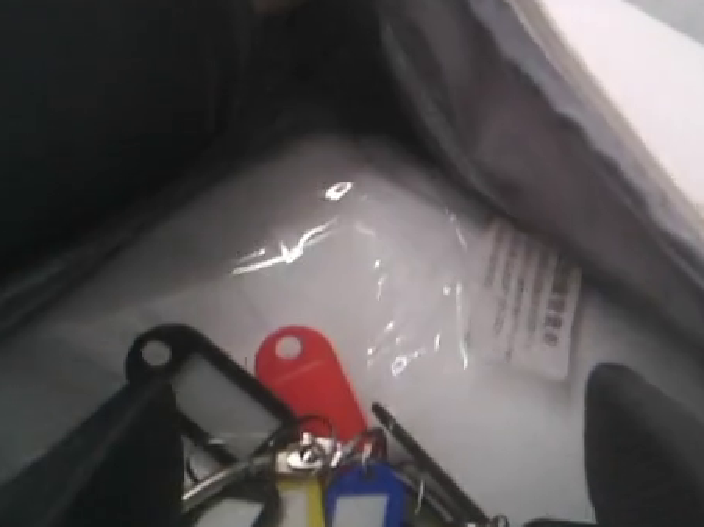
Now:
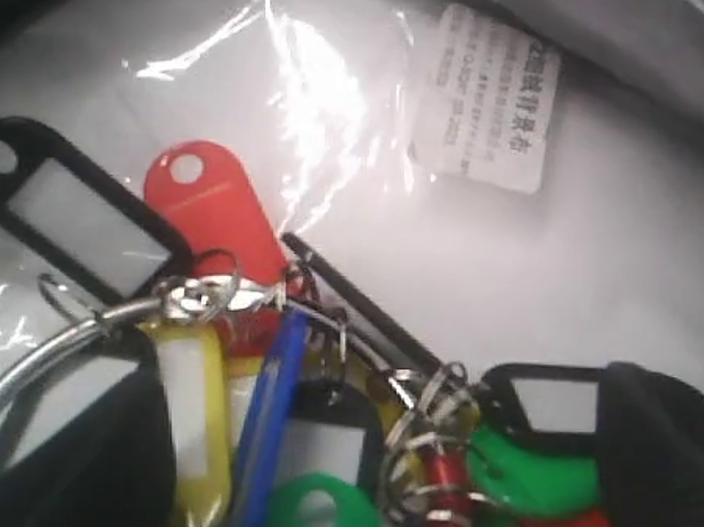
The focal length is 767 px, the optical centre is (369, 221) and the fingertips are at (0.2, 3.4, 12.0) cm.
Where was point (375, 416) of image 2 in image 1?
out of view
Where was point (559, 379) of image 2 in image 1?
out of view
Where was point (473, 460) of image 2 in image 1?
out of view
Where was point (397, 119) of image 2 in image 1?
[455, 311]
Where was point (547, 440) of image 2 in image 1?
out of view
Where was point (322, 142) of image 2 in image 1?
[394, 329]
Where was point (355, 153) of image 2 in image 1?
[420, 338]
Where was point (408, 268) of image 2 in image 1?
[459, 434]
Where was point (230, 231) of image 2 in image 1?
[323, 399]
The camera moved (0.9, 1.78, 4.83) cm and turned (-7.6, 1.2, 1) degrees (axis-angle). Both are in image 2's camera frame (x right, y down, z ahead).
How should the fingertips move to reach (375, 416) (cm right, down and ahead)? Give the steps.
Match in image 1: out of view, so can't triangulate
Depth by eye ≈ 13.9 cm
Right of the camera = (x − centre x) × depth / focal length = (375 − 369) × 13.9 / 767 = 0.1 cm
Down from the camera = (y − centre y) × depth / focal length = (416 − 221) × 13.9 / 767 = 3.5 cm
From the fingertips = (right, down, depth) − fingertips = (0.1, 3.5, 13.9) − (0.2, 3.4, 12.0) = (-0.1, 0.1, 1.9) cm
Between the fingers? no
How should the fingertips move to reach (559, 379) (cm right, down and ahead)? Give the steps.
Match in image 1: out of view, so can't triangulate
Depth by eye ≈ 14.8 cm
Right of the camera = (x − centre x) × depth / focal length = (559 − 369) × 14.8 / 767 = 3.7 cm
Down from the camera = (y − centre y) × depth / focal length = (379 − 221) × 14.8 / 767 = 3.0 cm
From the fingertips = (right, down, depth) − fingertips = (3.7, 3.0, 14.8) − (0.2, 3.4, 12.0) = (3.5, -0.4, 2.8) cm
Between the fingers? no
